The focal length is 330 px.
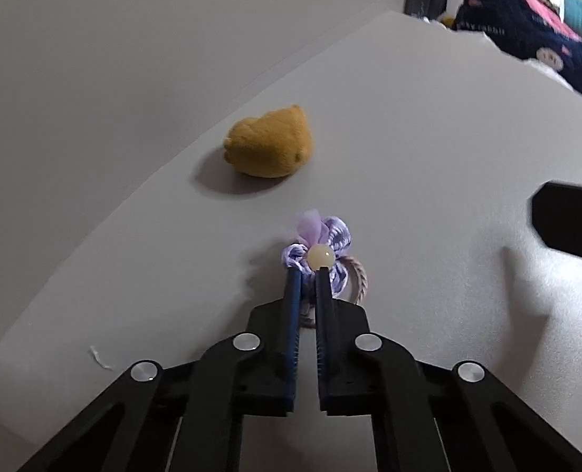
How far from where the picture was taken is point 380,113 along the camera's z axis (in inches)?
7.77

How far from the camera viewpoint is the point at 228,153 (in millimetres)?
164

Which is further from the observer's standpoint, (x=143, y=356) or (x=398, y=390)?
(x=143, y=356)

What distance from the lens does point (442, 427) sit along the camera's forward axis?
6.5 centimetres

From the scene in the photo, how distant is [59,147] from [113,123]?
0.102 feet

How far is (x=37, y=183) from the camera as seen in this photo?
0.382 ft

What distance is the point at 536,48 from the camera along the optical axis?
32.3 centimetres

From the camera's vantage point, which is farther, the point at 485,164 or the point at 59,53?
the point at 485,164

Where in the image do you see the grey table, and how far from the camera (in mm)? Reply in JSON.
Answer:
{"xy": [439, 166], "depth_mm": 172}

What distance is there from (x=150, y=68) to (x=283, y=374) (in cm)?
14.8

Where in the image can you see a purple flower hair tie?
[319, 248]

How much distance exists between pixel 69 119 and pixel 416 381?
0.162 m

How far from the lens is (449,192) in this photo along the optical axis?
16.2 centimetres

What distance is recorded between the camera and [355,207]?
16.0 cm

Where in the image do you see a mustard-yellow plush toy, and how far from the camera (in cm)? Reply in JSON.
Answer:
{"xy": [269, 142], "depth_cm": 15.7}

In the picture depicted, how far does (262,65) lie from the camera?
200mm

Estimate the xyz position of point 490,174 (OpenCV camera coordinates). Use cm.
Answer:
(12.1, -3.5, 16.7)

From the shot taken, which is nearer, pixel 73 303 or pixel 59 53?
pixel 59 53

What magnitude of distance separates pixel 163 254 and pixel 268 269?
54 mm

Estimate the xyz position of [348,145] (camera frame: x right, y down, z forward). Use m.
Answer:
(0.034, -0.053, 0.183)
